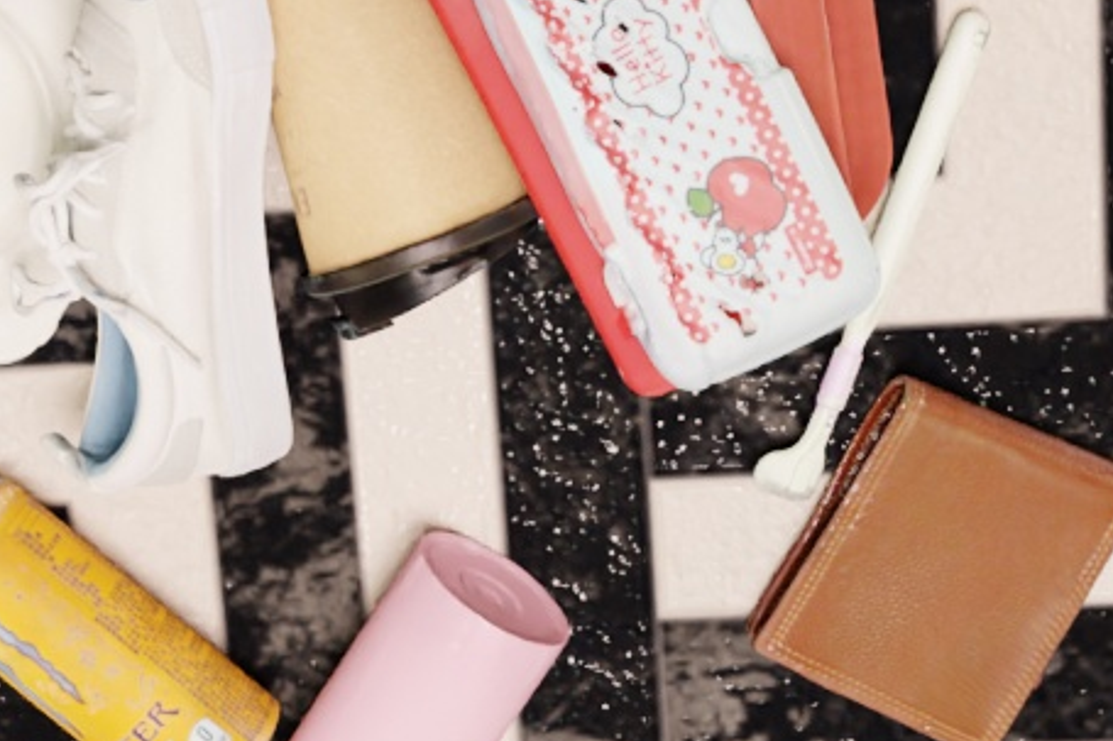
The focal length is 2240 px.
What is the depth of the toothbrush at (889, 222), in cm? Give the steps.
Edges: (988, 18), (781, 494)
True size across the view ~ 18.6 cm
Size in the image = sqrt((988 - 781)**2 + (494 - 18)**2) = 519 px
Depth = focal length * true size / size in the image = 2240 * 18.6 / 519 = 80.3 cm
